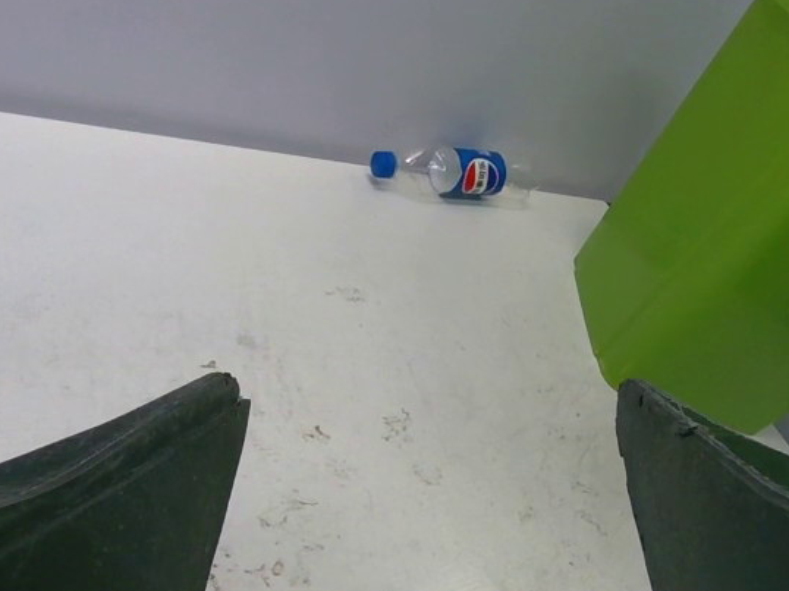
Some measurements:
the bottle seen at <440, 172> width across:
0.060 m.
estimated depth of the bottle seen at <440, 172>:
0.749 m.
